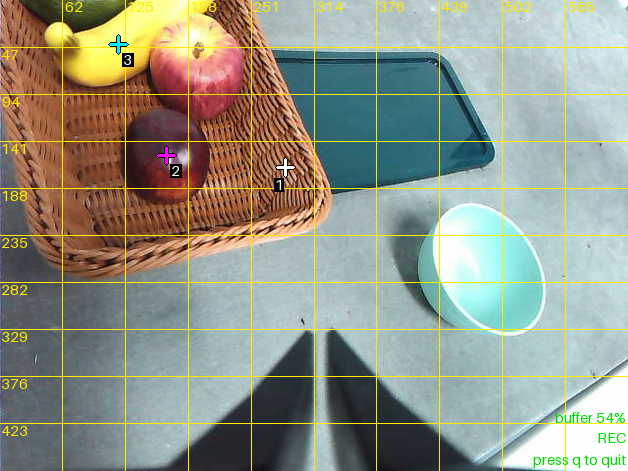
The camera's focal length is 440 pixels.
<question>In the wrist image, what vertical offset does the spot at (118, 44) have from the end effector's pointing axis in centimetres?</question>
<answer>Go 8.8 cm up.</answer>
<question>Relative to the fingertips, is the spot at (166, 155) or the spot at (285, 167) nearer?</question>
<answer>The spot at (166, 155), it's closer.</answer>
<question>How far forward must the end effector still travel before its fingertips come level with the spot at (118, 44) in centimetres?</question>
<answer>The spot at (118, 44) is 25.0 cm ahead.</answer>
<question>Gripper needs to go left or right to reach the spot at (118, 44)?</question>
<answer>Easy: left.</answer>
